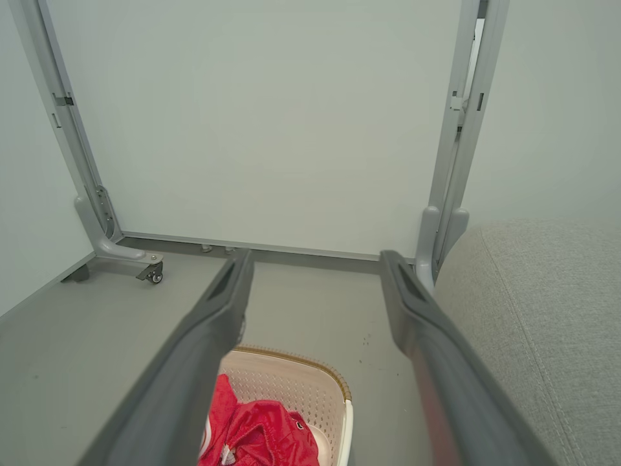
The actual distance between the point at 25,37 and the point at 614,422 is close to one hundred thirteen centimetres.
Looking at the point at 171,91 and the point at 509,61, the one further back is the point at 171,91.
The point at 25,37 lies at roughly sixty-six centimetres from the camera.
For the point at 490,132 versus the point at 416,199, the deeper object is the point at 416,199.
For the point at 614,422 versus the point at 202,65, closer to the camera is the point at 614,422.
